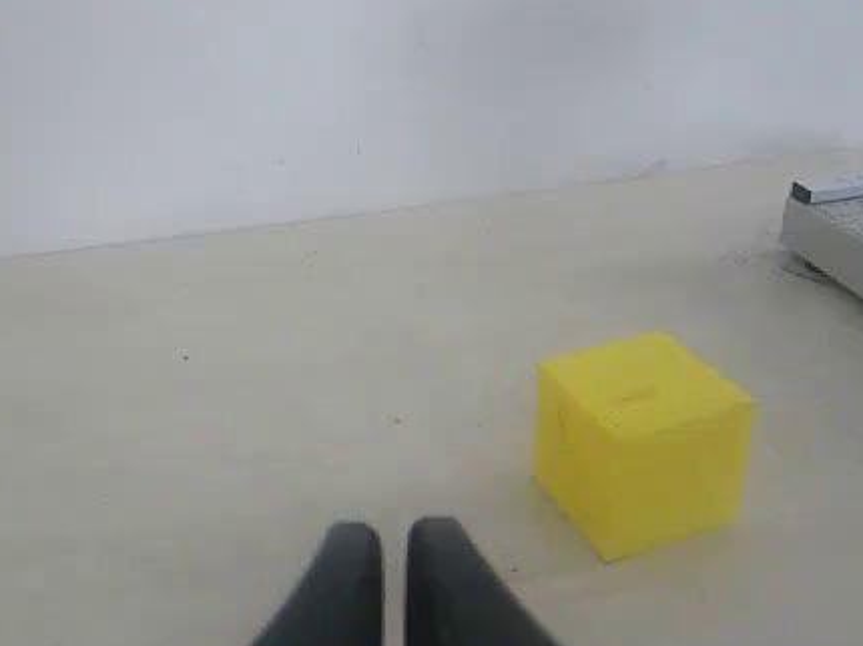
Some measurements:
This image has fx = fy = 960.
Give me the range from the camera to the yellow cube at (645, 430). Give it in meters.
0.361 meters
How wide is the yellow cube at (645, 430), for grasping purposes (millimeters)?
92 millimeters
